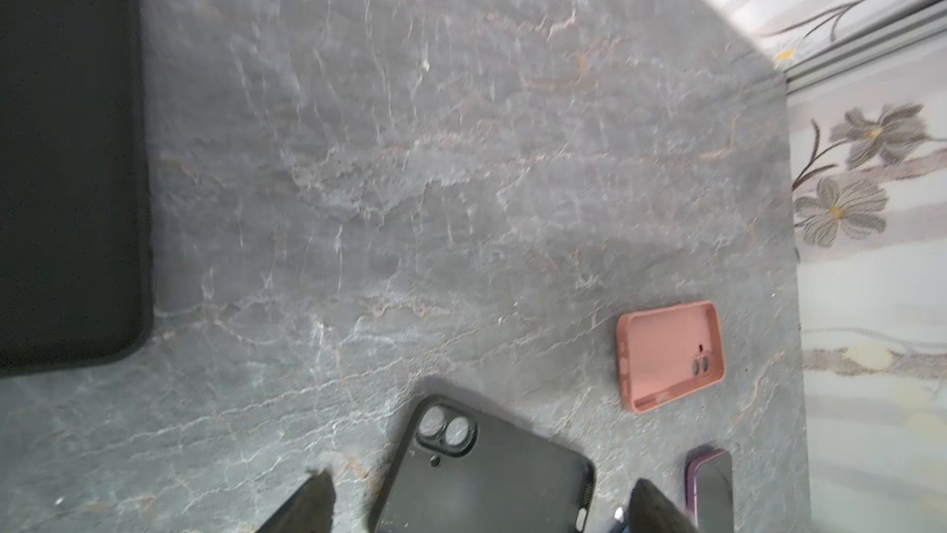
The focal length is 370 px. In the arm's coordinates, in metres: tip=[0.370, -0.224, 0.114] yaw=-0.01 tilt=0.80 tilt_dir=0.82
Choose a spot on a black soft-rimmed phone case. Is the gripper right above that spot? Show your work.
Black soft-rimmed phone case: at (489, 506)
Going straight down, the gripper lands at: (357, 415)
Offset right in the picture ≈ 0.079 m
Offset up in the picture ≈ -0.059 m
Picture right, in the arm's axes = (cos(yaw), sin(yaw)) = (cos(-0.01), sin(-0.01)) = (1.000, -0.010)
Picture up, in the arm's axes = (-sin(yaw), cos(yaw)) = (0.010, 1.000)
Move = offset right × picture right + offset up × picture up = 0.079 × (1.000, -0.010) + (-0.059) × (0.010, 1.000) = (0.078, -0.060) m
Target = tip + move = (0.370, -0.224) + (0.078, -0.060) = (0.448, -0.284) m
Length of the move = √(0.078² + (-0.060)²) = 0.098 m
Lined up (within 0.02 m)? 0.098 ≥ 0.02, so no
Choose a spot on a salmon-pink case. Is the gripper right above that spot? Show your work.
Salmon-pink case: at (671, 349)
Going straight down, the gripper lands at: (357, 415)
Offset right in the picture ≈ 0.275 m
Offset up in the picture ≈ 0.019 m
Picture right, in the arm's axes = (cos(yaw), sin(yaw)) = (cos(-0.01), sin(-0.01)) = (1.000, -0.010)
Picture up, in the arm's axes = (-sin(yaw), cos(yaw)) = (0.010, 1.000)
Move = offset right × picture right + offset up × picture up = 0.275 × (1.000, -0.010) + 0.019 × (0.010, 1.000) = (0.275, 0.016) m
Target = tip + move = (0.370, -0.224) + (0.275, 0.016) = (0.645, -0.208) m
Length of the move = √(0.275² + 0.016²) = 0.275 m
Lined up (within 0.02 m)? 0.275 ≥ 0.02, so no
